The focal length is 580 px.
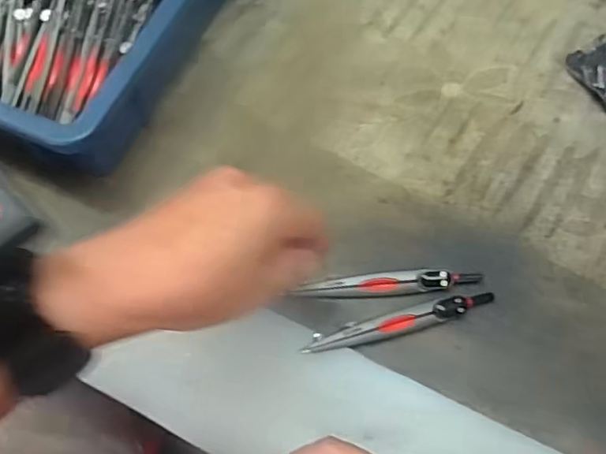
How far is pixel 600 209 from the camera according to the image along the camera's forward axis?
421 millimetres

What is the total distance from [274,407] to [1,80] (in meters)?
0.292

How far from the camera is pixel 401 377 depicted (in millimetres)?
357

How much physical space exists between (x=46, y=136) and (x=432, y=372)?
28.3cm

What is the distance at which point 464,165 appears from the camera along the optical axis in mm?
438

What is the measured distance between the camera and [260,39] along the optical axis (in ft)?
1.597

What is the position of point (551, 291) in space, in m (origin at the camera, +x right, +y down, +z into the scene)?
(0.169, 0.044, 0.393)

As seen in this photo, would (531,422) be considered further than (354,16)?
No

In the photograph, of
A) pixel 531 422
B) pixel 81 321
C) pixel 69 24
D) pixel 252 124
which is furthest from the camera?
pixel 252 124

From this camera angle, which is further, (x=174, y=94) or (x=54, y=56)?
(x=174, y=94)

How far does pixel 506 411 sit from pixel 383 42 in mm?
303

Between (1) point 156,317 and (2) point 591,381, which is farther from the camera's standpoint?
(2) point 591,381

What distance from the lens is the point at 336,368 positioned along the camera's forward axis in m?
0.361

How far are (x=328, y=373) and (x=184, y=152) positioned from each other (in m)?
0.200

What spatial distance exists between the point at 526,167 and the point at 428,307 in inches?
5.58

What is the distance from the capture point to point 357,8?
49.7 cm

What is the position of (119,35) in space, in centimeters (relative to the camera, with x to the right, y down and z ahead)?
(-12.5, -13.1, 39.7)

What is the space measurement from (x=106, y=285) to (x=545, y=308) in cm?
29.2

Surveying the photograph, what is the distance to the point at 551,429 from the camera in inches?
13.99

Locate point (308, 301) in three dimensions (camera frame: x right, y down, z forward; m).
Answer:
(0.004, 0.049, 0.380)

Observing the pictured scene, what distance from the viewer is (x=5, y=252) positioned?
0.187 m

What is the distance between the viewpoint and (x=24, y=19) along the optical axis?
0.408m

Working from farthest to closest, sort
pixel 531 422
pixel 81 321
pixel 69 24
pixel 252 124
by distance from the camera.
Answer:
pixel 252 124, pixel 69 24, pixel 531 422, pixel 81 321
